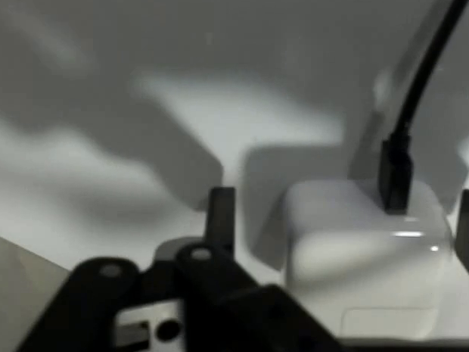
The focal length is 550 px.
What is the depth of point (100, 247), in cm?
19.1
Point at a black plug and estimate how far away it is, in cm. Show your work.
Location: (396, 167)
Edge pixels: (396, 135), (396, 213)
Apparent size = 213 − 135 = 78 px
Real size ≈ 2.2 cm
Depth = focal length × real size ÷ apparent size = 550 × 2.2 ÷ 78 = 15.5 cm
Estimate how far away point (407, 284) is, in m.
0.153
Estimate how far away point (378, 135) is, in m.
0.164
